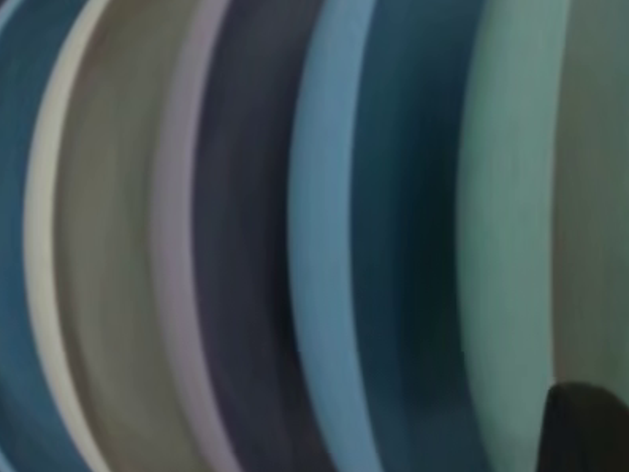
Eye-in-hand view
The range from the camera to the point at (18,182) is two hundred sixty-four millimetres.
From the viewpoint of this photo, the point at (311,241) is one hundred ninety-seven millimetres away.
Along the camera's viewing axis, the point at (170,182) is two hundred seventeen millimetres out.
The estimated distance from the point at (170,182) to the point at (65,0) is ninety-two millimetres.
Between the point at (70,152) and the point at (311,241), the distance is seventy-nine millimetres.
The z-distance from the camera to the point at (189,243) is two hundred fourteen millimetres.
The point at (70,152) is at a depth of two hundred forty-three millimetres.
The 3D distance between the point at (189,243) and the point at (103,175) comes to fifty-one millimetres.
